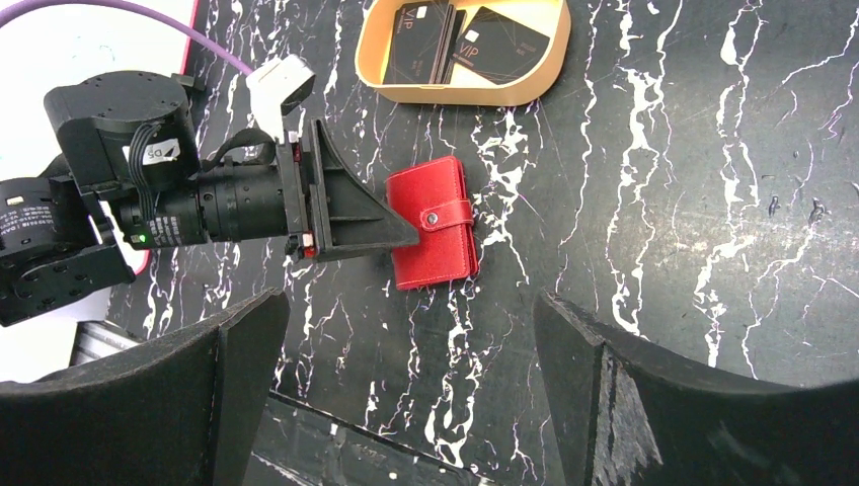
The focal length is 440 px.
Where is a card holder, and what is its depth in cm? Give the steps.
Pixel: (436, 235)
Endpoints: (424, 164), (437, 282)
Apparent size = sqrt((437 - 424)^2 + (282 - 164)^2) = 119 px
Physical size: about 10.4 cm
Depth = focal length * physical size / apparent size = 440 * 10.4 / 119 = 38.5 cm
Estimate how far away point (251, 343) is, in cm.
11.9
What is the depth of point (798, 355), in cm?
26.0
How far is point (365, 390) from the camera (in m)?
0.410
